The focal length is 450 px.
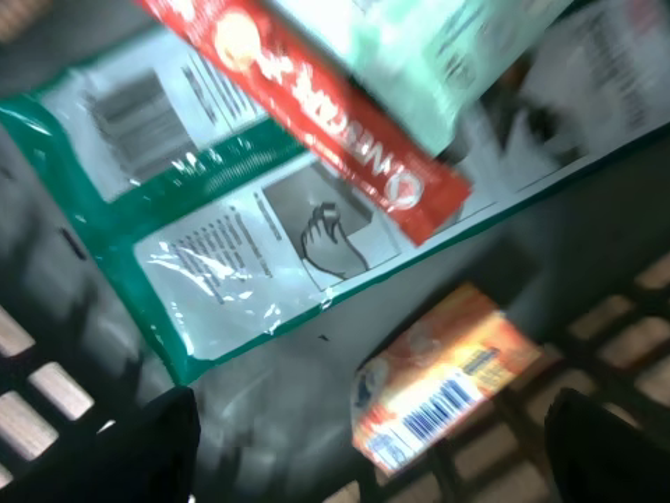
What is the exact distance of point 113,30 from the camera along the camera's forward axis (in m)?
0.185

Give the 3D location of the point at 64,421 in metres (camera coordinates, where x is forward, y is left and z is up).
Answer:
(0.194, 0.111, -0.070)

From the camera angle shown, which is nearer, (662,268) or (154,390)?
(662,268)

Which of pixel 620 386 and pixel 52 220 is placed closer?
pixel 620 386

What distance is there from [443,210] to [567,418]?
11.5cm

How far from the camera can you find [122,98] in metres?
0.190

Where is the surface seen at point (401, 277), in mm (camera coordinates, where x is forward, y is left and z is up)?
(210, -31, -12)

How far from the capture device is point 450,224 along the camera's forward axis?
19.7cm

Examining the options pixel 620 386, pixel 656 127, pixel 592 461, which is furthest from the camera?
pixel 656 127

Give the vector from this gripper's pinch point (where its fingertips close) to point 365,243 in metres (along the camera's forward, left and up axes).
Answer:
(0.103, -0.007, 0.037)

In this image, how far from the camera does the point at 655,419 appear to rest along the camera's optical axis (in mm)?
141

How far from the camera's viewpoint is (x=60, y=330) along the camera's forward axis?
212 millimetres

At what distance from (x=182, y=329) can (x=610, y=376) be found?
179mm

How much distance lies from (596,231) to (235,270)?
16.7cm

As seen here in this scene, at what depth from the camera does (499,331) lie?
0.536 ft

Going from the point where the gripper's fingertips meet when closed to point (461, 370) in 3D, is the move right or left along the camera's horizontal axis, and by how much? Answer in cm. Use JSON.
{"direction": "right", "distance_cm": 4.1}

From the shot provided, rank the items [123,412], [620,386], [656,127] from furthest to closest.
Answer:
[123,412], [656,127], [620,386]

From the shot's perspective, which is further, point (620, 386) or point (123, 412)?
point (123, 412)

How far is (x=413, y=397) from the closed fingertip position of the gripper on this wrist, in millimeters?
80

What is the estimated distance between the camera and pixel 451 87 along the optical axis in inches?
6.69

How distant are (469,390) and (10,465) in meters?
0.168

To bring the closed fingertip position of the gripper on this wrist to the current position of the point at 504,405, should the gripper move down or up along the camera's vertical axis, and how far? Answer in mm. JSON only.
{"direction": "down", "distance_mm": 33}

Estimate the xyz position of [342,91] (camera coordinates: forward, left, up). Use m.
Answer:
(0.175, -0.003, 0.062)

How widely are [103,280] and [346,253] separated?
108 millimetres

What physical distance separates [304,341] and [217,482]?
8.9 centimetres

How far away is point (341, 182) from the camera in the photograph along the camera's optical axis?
19.1 centimetres

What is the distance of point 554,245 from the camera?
0.672 feet
